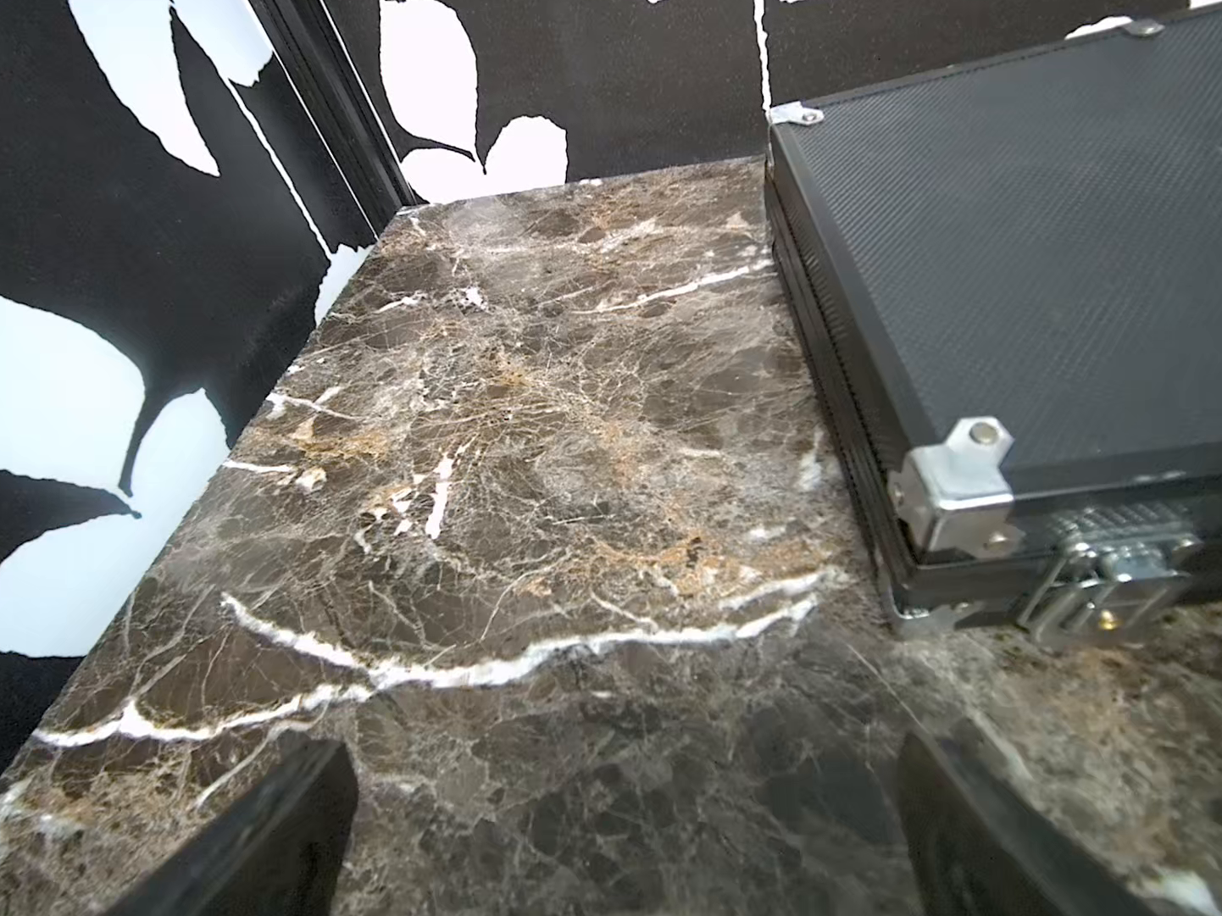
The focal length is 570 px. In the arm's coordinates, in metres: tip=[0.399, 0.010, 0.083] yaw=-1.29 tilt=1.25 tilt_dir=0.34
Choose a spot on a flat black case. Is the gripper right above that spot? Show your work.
Flat black case: pixel (1145, 300)
Where the gripper would land: (677, 853)
Gap right in the image ~ 0.134 m
Gap up in the image ~ 0.092 m
Image right, in the arm's axes = (cos(yaw), sin(yaw)) = (cos(-1.29), sin(-1.29)) = (0.277, -0.961)
Image up, in the arm's axes = (-sin(yaw), cos(yaw)) = (0.961, 0.277)
Move = gap right * image right + gap up * image up = 0.134 * (0.277, -0.961) + 0.092 * (0.961, 0.277) = (0.126, -0.103) m
Target = tip + move = (0.399, 0.010) + (0.126, -0.103) = (0.525, -0.093) m
Distance to move = sqrt(0.126**2 + (-0.103)**2) = 0.163 m
Lined up (within 0.02 m)? 0.163 >= 0.02, so no
